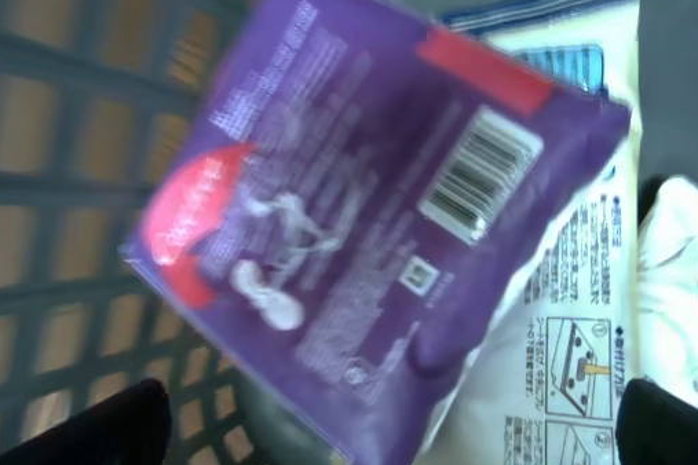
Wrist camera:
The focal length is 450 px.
what in-plane offset gets the end effector aligned with the purple packet at (x=355, y=231) in the wrist cam view
Report lengths in mm.
Answer:
8 mm left; 17 mm up.
What is the depth value of the purple packet at (x=355, y=231)?
(A) 518 mm
(B) 134 mm
(C) 210 mm
(D) 330 mm
Answer:
B
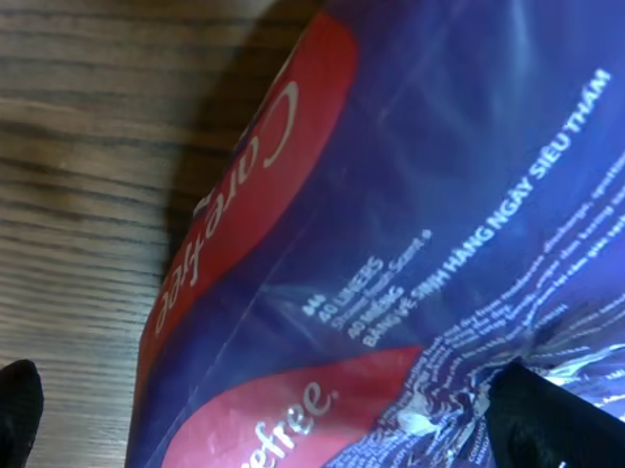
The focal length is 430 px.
what in-plane offset gets the end effector aligned with the pack at (x=426, y=261) in the wrist cam view
(A) 25 mm right; 43 mm up
(B) 25 mm right; 43 mm down
(C) 25 mm left; 43 mm up
(D) 25 mm left; 43 mm down
Answer:
A
What is the depth value of the pack at (x=426, y=261)?
(A) 60 mm
(B) 86 mm
(C) 42 mm
(D) 123 mm
Answer:
A
